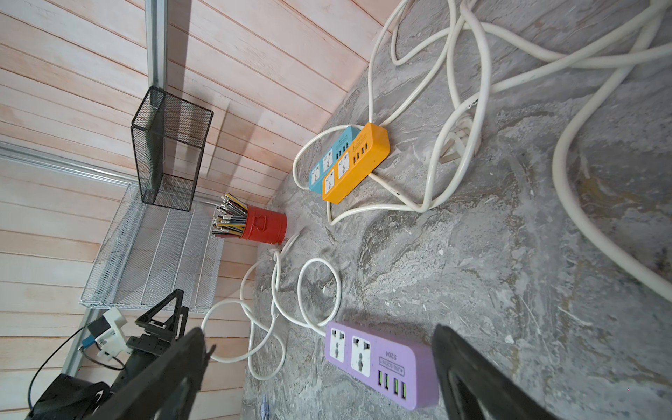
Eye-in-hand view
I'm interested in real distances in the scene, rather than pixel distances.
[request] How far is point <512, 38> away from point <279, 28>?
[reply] ~40.7 cm
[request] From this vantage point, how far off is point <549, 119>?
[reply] ~19.0 cm
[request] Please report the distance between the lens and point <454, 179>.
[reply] ~22.9 cm
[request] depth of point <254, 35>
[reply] ~48.0 cm
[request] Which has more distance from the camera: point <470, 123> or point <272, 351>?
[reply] Point <272, 351>
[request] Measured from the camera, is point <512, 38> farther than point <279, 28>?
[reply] No
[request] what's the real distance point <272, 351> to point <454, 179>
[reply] ~57.1 cm
